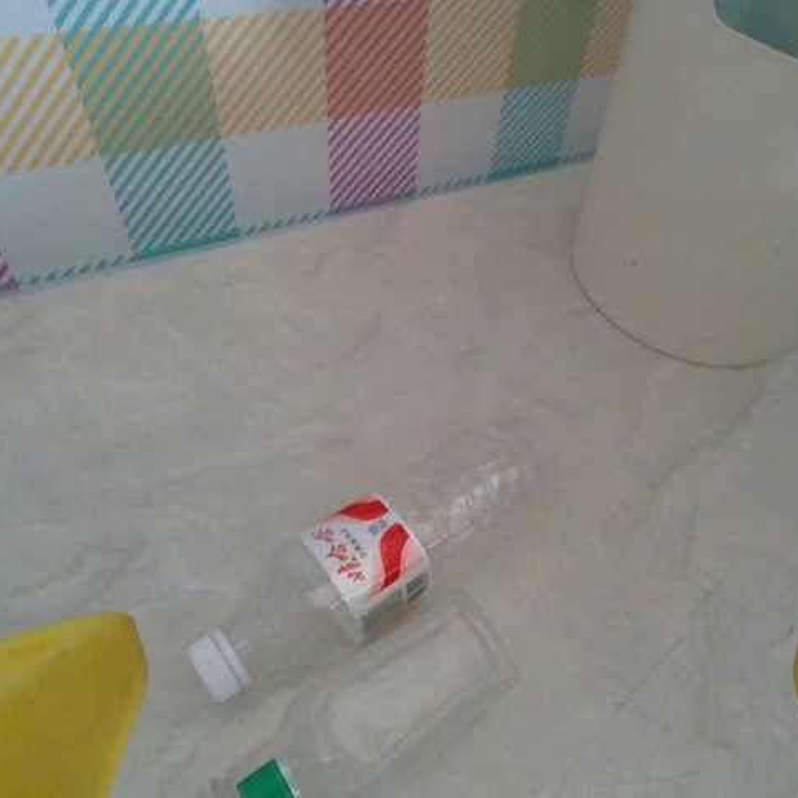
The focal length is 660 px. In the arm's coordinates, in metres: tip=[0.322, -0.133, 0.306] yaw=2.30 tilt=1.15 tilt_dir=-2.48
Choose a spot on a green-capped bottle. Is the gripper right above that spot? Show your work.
Green-capped bottle: pixel (399, 689)
Where the gripper would land: below the picture
Offset right in the picture ≈ 0.000 m
Offset up in the picture ≈ 0.059 m
Picture right, in the arm's axes = (cos(yaw), sin(yaw)) = (cos(2.30), sin(2.30)) = (-0.666, 0.746)
Picture up, in the arm's axes = (-sin(yaw), cos(yaw)) = (-0.746, -0.666)
Move = offset right × picture right + offset up × picture up = 0.000 × (-0.666, 0.746) + 0.059 × (-0.746, -0.666) = (-0.044, -0.039) m
Target = tip + move = (0.322, -0.133) + (-0.044, -0.039) = (0.278, -0.172) m
Distance to move = √((-0.044)² + (-0.039)²) = 0.059 m
Lined up (within 0.02 m)? 0.059 ≥ 0.02, so no
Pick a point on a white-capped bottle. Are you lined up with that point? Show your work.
White-capped bottle: pixel (369, 557)
Where the gripper would land: below the picture
Offset right in the picture ≈ -0.019 m
Offset up in the picture ≈ 0.118 m
Picture right, in the arm's axes = (cos(yaw), sin(yaw)) = (cos(2.30), sin(2.30)) = (-0.666, 0.746)
Picture up, in the arm's axes = (-sin(yaw), cos(yaw)) = (-0.746, -0.666)
Move = offset right × picture right + offset up × picture up = -0.019 × (-0.666, 0.746) + 0.118 × (-0.746, -0.666) = (-0.075, -0.093) m
Target = tip + move = (0.322, -0.133) + (-0.075, -0.093) = (0.247, -0.226) m
Distance to move = √((-0.075)² + (-0.093)²) = 0.119 m
Lined up (within 0.02 m)? 0.119 ≥ 0.02, so no
